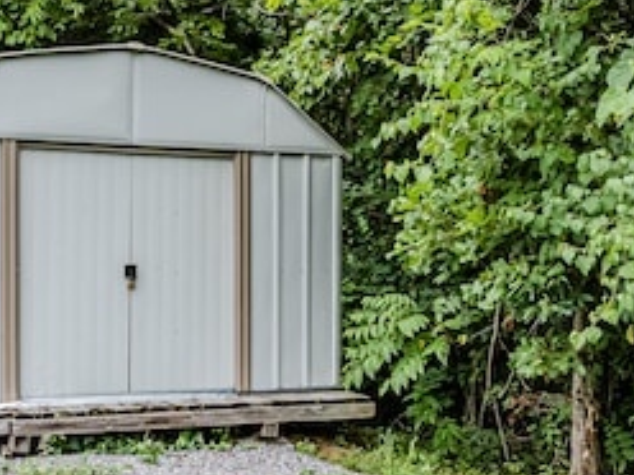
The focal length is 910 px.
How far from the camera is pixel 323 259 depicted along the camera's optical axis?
5.97 m

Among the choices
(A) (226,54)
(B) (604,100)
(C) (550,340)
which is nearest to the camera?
(B) (604,100)

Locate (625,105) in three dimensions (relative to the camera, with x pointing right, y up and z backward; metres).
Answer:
(1.09, 0.47, -3.42)

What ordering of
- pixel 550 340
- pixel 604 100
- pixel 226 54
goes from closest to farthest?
pixel 604 100
pixel 550 340
pixel 226 54

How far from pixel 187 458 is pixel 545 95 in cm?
267

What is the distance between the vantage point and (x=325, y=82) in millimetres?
5999

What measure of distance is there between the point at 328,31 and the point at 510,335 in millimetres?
2195

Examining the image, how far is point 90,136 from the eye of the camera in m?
5.23

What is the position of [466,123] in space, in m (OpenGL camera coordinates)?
(0.69, 0.54, -4.43)

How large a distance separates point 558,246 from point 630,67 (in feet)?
3.19

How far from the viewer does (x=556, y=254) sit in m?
4.35

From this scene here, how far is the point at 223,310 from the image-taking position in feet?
18.5

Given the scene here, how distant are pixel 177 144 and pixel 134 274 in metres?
0.83

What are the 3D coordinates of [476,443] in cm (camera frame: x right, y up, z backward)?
(101, -133, -600)

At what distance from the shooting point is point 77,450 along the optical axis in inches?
198

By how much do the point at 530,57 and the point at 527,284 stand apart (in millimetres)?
1119

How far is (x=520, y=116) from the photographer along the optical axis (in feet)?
14.5

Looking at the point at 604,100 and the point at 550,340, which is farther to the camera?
the point at 550,340

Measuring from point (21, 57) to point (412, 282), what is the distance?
3.03 m

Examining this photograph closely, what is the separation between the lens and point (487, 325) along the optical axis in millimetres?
5786

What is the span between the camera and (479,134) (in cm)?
449

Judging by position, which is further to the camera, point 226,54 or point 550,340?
point 226,54
